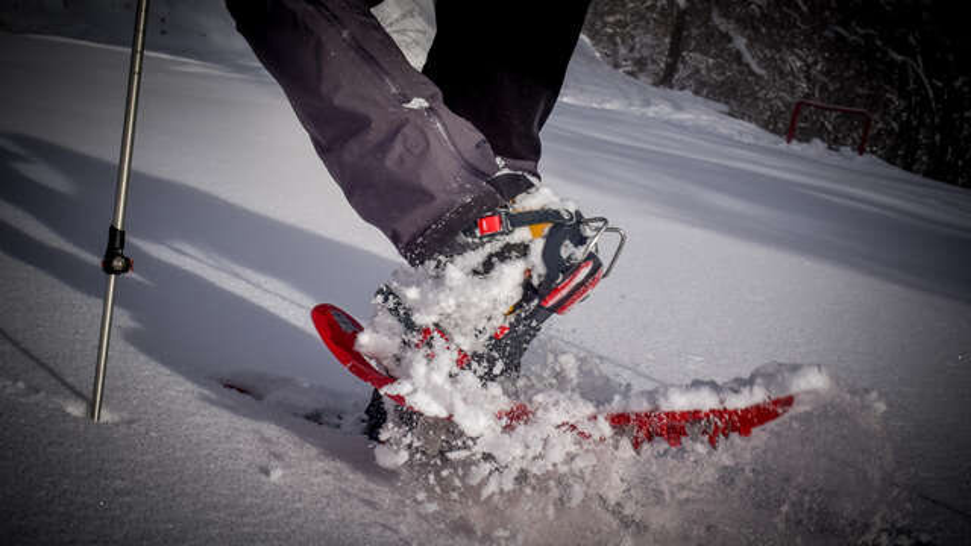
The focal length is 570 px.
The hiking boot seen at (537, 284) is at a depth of 75 centimetres.
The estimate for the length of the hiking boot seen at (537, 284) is 30 centimetres.
